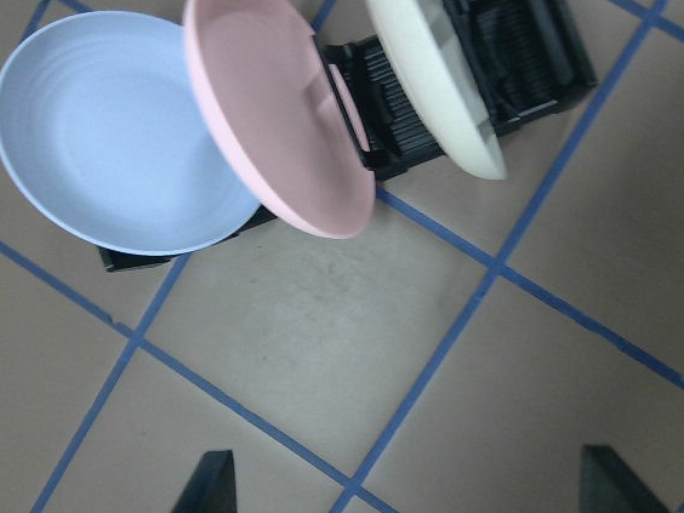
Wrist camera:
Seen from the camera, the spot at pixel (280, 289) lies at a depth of 513 mm.
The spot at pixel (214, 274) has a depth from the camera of 522 mm.
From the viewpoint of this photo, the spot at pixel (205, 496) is 122 mm away.
